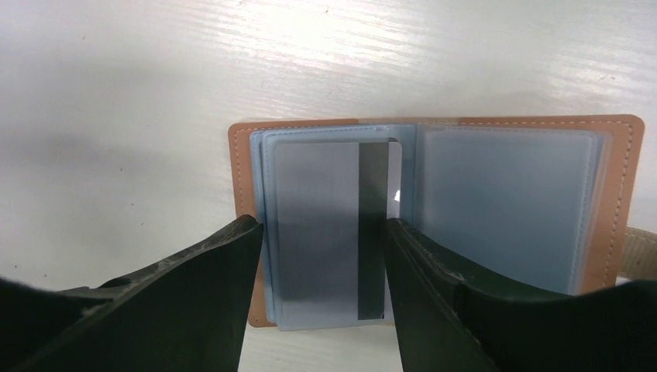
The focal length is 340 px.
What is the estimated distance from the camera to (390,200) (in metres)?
0.148

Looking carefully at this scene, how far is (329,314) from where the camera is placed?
6.44 inches

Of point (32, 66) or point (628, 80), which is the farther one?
point (32, 66)

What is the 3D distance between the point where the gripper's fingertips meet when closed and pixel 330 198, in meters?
0.013

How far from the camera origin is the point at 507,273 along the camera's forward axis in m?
0.127

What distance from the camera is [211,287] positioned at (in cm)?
8.7

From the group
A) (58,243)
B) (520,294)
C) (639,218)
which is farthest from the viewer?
(58,243)

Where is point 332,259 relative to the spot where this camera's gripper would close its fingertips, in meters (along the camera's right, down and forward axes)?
(0.006, 0.017, 0.007)

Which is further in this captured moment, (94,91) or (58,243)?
(58,243)

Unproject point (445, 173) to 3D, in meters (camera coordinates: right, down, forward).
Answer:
(0.048, -0.004, 0.132)

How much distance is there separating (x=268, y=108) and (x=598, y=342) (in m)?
0.140

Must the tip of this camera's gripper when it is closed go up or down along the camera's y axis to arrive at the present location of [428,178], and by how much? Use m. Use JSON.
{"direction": "up", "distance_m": 0.021}

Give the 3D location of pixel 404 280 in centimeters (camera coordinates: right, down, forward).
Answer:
(2.6, 3.1, 10.8)

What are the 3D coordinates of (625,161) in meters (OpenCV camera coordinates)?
(0.126, -0.010, 0.139)

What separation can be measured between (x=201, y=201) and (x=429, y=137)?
4.47 inches

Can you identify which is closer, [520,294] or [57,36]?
[520,294]

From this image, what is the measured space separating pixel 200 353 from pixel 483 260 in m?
0.105

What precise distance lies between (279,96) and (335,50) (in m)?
0.032

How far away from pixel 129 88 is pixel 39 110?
0.052 meters

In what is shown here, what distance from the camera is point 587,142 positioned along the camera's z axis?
11.1 centimetres

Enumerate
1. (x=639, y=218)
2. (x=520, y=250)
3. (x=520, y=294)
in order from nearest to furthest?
(x=520, y=294), (x=520, y=250), (x=639, y=218)

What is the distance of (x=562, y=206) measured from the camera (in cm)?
11.8

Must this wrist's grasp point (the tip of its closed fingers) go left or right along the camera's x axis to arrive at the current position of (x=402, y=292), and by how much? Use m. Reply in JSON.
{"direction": "right", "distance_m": 0.028}

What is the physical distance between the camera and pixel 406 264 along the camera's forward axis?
4.19 inches

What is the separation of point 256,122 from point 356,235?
7.0cm

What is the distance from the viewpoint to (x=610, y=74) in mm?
133

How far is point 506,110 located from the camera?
0.463ft
